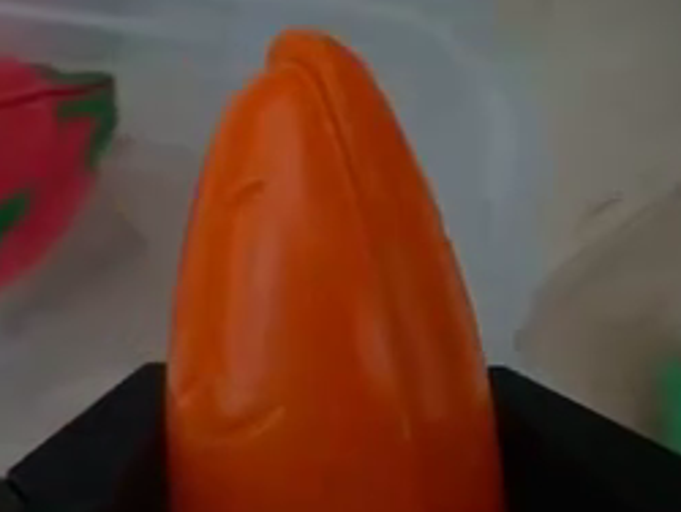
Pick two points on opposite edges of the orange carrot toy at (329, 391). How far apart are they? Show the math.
Physical size: about 3.2 cm
Edge pixels: (167, 410), (489, 374)
Size in the image = sqrt((489 - 167)^2 + (410 - 374)^2) = 324 px
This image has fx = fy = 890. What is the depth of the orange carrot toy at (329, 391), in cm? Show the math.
Distance from the camera = focal length * physical size / size in the image = 890 * 3.2 / 324 = 8.8 cm
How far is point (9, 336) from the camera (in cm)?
21.0
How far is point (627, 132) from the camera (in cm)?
21.5
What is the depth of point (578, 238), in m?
0.217
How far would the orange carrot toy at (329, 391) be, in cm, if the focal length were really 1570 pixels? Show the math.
Distance from the camera = focal length * physical size / size in the image = 1570 * 3.2 / 324 = 15.5 cm
